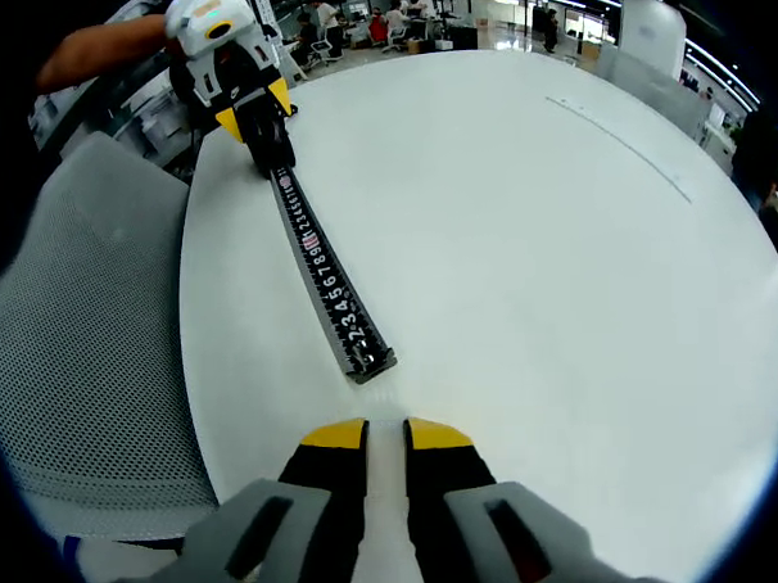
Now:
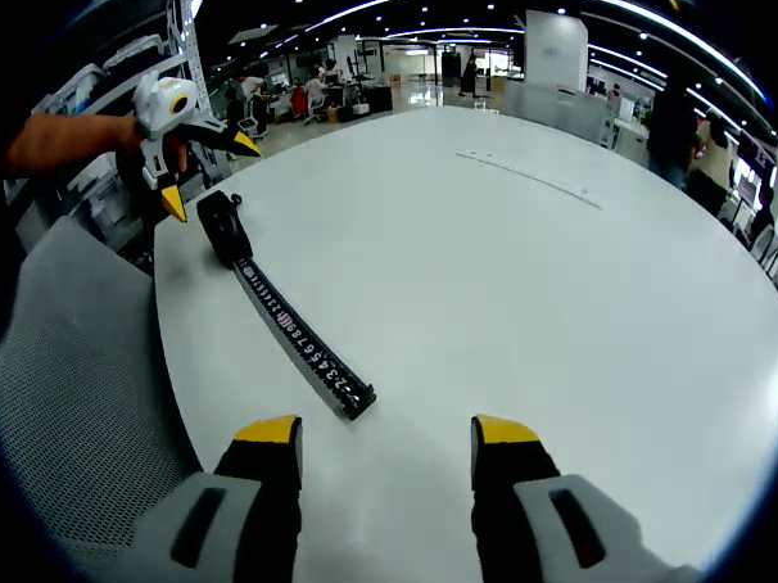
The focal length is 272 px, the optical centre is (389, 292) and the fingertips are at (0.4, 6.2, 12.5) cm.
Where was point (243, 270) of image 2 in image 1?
[279, 179]
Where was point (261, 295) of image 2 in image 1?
[291, 209]
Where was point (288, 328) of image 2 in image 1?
[311, 251]
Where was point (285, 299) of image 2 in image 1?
[316, 217]
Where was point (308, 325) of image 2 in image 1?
[335, 251]
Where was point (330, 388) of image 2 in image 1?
[341, 338]
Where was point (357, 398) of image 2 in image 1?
[371, 359]
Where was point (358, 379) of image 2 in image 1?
[378, 335]
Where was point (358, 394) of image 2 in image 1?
[374, 354]
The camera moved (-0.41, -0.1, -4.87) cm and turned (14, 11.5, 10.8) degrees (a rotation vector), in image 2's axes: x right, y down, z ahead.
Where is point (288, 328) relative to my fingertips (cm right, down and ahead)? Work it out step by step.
Same point in image 1: (311, 251)
Lens distortion: too large to triangulate
Depth ≈ 21.5 cm
Right of the camera ≈ -8.4 cm
Down from the camera ≈ 2.9 cm
Offset = (right, down, depth) - fingertips = (-8.4, 2.9, 21.5) - (0.4, 6.2, 12.5) = (-8.8, -3.3, 9.0) cm
If I closed now, would that point be between the fingertips? no
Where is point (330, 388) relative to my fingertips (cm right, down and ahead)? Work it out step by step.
Same point in image 1: (341, 338)
Lens distortion: too large to triangulate
Depth ≈ 17.4 cm
Right of the camera ≈ -4.0 cm
Down from the camera ≈ 6.5 cm
Offset = (right, down, depth) - fingertips = (-4.0, 6.5, 17.4) - (0.4, 6.2, 12.5) = (-4.4, 0.3, 4.9) cm
If I closed now, would that point be between the fingertips? no
